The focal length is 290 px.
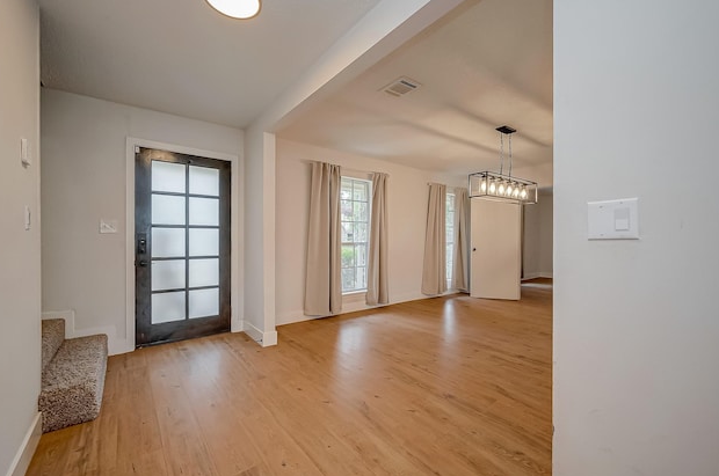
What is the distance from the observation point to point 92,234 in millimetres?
2688

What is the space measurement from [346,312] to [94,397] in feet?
10.0

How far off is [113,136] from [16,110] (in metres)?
1.63

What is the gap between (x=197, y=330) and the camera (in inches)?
127

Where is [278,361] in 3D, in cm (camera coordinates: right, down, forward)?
(-75, 115, 266)

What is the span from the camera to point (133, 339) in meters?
2.87

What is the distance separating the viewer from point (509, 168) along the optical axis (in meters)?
5.03

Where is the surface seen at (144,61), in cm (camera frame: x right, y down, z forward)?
(-162, -133, 214)

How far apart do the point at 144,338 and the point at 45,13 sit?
107 inches

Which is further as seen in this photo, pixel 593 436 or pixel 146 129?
pixel 146 129

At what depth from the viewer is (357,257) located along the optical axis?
4.78m

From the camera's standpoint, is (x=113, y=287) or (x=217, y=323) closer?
(x=113, y=287)

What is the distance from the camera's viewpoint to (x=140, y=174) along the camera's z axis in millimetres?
2914

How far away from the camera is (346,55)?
1.86m

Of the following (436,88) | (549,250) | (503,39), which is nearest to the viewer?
(503,39)

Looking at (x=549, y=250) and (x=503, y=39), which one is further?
(x=549, y=250)

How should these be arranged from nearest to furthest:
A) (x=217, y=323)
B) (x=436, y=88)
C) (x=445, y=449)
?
(x=445, y=449) → (x=436, y=88) → (x=217, y=323)

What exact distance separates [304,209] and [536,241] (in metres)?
7.10

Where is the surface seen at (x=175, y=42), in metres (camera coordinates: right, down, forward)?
(-1.25, -1.33, 1.93)

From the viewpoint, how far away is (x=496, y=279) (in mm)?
5640

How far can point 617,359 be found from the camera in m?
0.78

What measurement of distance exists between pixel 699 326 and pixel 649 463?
377 mm

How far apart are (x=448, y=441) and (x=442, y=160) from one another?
4163mm
